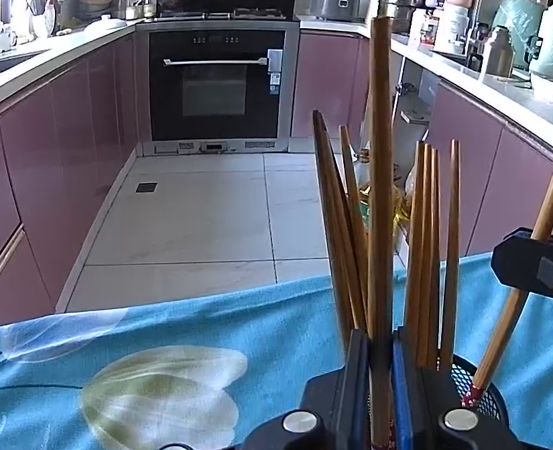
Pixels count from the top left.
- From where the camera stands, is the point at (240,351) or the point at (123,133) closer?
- The point at (240,351).
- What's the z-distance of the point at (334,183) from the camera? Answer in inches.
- 7 in.
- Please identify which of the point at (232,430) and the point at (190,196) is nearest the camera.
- The point at (232,430).
